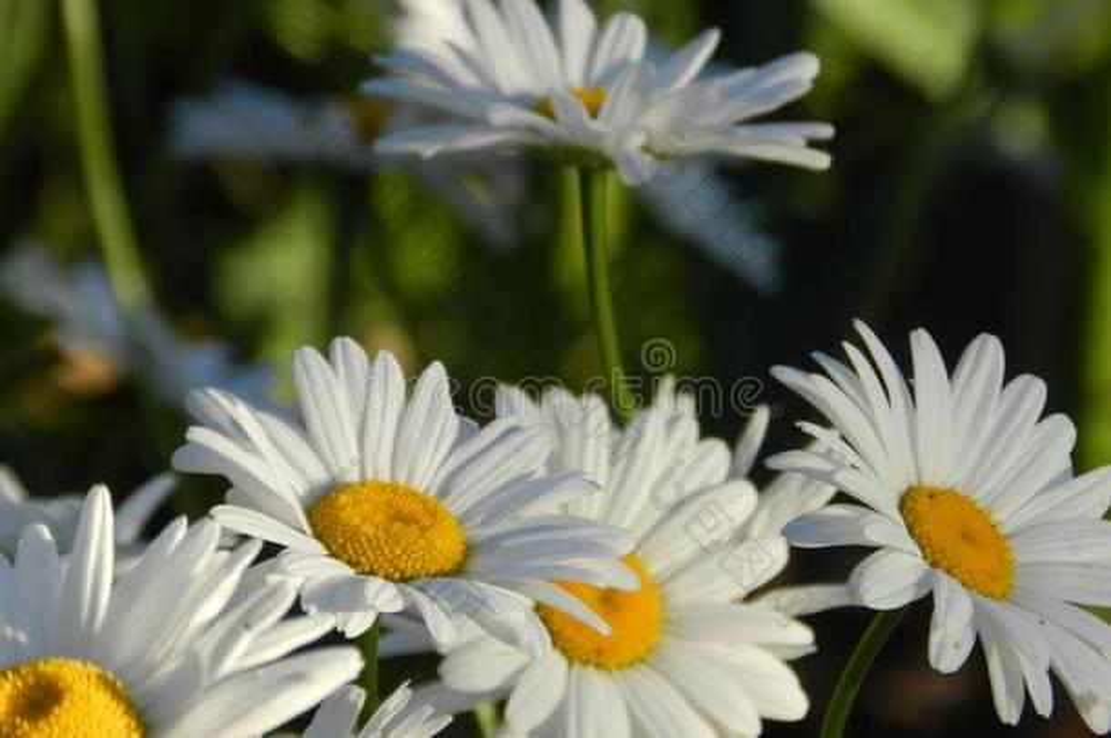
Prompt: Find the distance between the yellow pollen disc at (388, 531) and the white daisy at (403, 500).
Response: 14 mm

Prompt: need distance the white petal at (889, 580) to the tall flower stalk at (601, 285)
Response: 103 mm

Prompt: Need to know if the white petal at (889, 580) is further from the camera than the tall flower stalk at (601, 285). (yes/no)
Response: No

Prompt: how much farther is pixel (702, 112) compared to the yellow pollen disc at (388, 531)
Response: 73 mm

